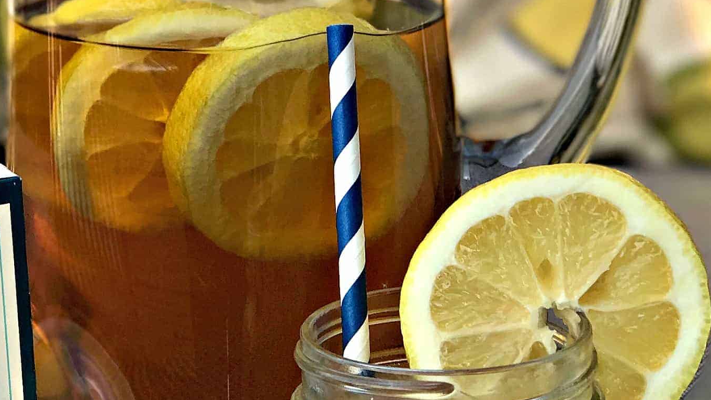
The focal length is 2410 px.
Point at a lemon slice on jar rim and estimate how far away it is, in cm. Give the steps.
Pixel: (565, 268)
Edge pixels: (417, 250), (709, 324)
Size in the image = √((709 − 417)² + (324 − 250)²) = 301 px
Physical size ≈ 6.6 cm
Distance from the camera = focal length × physical size / size in the image = 2410 × 6.6 / 301 = 52.8 cm
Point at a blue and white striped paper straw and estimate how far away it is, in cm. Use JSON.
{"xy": [352, 349], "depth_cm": 52.3}
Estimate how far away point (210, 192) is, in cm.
56.8
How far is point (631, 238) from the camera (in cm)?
52.8
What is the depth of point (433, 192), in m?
0.602
